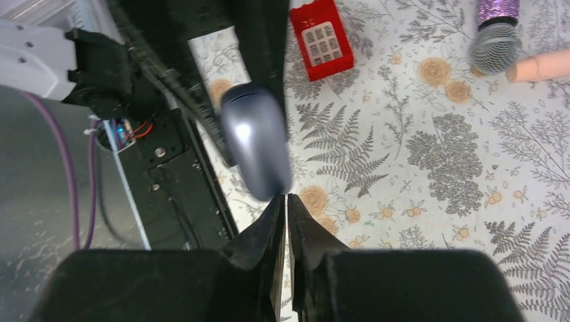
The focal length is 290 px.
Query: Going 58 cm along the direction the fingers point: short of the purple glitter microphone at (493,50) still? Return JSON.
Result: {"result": false}
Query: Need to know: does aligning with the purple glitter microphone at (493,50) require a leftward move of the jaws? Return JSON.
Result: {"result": false}
